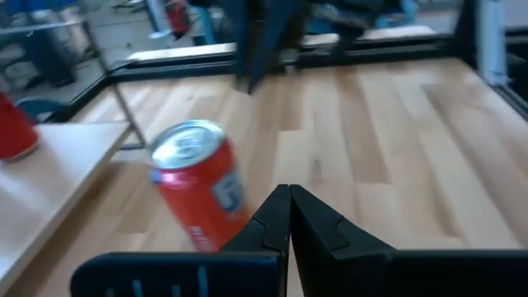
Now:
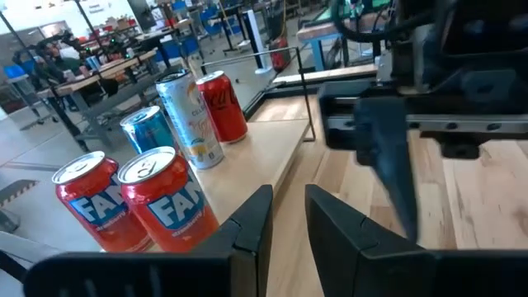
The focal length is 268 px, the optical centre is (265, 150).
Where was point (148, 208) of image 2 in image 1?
out of view
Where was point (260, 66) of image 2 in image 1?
[156, 29]
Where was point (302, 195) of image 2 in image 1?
[98, 238]
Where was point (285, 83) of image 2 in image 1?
[137, 62]
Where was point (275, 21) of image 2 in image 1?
out of view
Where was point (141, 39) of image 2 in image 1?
out of view
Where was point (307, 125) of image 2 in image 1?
[126, 131]
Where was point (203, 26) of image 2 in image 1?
out of view
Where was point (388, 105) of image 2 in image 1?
moved
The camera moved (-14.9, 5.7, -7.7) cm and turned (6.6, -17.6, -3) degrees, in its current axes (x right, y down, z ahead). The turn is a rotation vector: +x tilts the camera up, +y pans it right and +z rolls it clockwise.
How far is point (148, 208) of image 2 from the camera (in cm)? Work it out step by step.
Same point in image 1: out of view, so can't triangulate
Depth by eye ≈ 22.6 cm
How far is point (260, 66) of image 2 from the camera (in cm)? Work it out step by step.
Same point in image 1: (156, 29)
Lens distortion: small
With the camera's turn undone = (156, 29) rotated by (-6.6, 17.6, 3) degrees = (251, 68)
Shift in x = 251 − 260 = -9 px, too small to triangulate
Depth by eye ≈ 460.6 cm
